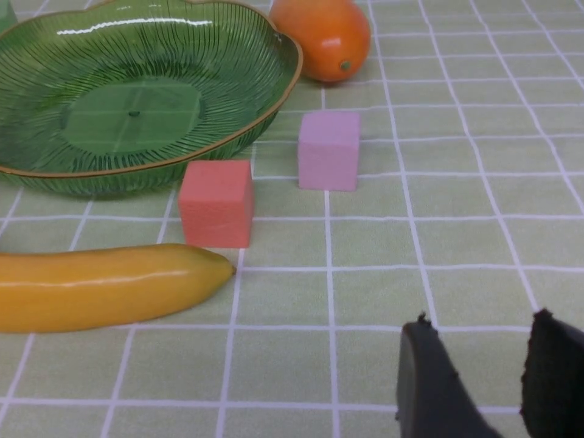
1. the camera and the point at x=567, y=125 more than 20 cm apart? Return JSON.
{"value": true}
2. Estimate how far from the lens the point at x=287, y=329 is. [cm] Return JSON.
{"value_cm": 26.5}
3. How long would a straight line from the point at x=342, y=316 to the point at x=508, y=90 be? [cm] Return JSON.
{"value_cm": 23.8}
4. Would you say the point at x=55, y=116 sits under 20 cm away from the camera? Return JSON.
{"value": false}
5. Next, the distance between the point at x=556, y=280 and the point at x=55, y=116. [cm] Return JSON.
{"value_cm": 33.9}
6. Estimate the camera's range to the point at x=441, y=265. [cm] Return JSON.
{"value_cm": 29.2}
